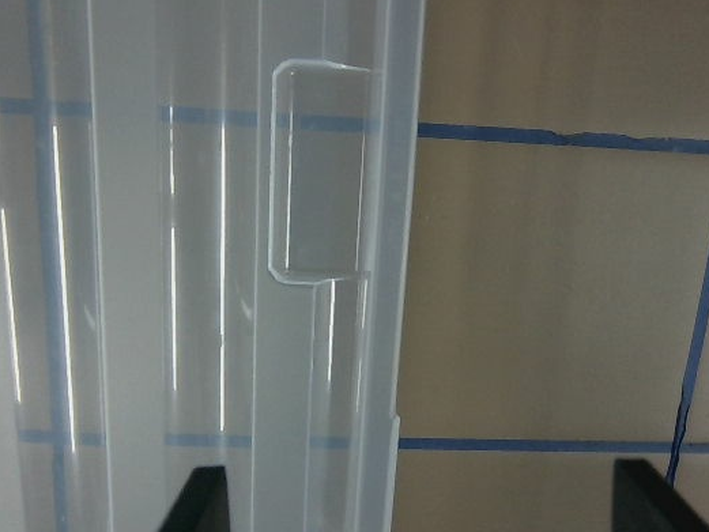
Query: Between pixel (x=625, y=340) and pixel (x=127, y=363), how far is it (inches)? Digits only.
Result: 15
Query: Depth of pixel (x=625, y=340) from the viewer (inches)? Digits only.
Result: 19
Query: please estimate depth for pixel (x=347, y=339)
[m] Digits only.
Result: 0.47
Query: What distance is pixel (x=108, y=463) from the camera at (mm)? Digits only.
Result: 485
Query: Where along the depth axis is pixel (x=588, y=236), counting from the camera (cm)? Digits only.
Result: 45
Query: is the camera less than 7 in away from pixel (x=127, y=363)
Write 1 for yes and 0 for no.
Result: 0
